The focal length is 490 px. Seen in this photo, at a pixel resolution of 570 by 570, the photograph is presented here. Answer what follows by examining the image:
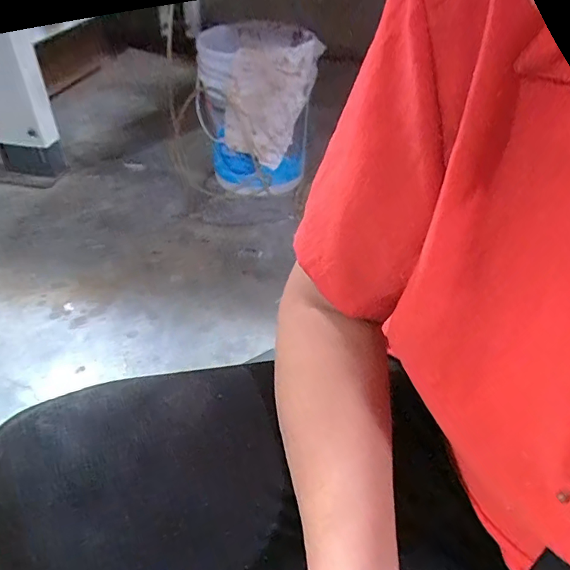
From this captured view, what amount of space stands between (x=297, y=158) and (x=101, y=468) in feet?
3.767

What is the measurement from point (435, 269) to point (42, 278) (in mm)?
1038

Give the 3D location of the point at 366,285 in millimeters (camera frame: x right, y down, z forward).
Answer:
(49, 0, 300)

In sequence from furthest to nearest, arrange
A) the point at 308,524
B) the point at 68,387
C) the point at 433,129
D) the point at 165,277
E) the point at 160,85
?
the point at 160,85 → the point at 165,277 → the point at 68,387 → the point at 308,524 → the point at 433,129

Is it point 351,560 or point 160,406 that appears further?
point 160,406

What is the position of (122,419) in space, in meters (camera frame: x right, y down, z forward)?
(-0.096, 0.080, 0.293)

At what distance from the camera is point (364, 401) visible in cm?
32.2

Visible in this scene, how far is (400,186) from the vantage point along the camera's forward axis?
24.7 centimetres

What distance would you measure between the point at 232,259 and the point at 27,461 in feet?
2.926

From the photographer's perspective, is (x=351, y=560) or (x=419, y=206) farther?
(x=351, y=560)

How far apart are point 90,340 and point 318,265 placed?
2.533ft

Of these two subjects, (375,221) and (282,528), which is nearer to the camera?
(375,221)

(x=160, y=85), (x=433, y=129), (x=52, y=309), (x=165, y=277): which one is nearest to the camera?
(x=433, y=129)

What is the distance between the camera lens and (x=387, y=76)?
0.767 ft

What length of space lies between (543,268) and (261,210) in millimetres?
1136

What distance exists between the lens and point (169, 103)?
1.856 m

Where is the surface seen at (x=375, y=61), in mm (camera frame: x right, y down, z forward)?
(44, -110, 242)

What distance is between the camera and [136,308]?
1036 mm

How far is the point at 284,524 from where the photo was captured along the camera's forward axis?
0.318m

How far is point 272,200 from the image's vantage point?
52.64 inches

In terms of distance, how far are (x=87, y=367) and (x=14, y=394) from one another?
0.126 m

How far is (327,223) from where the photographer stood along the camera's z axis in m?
0.302

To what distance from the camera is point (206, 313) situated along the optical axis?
3.424ft
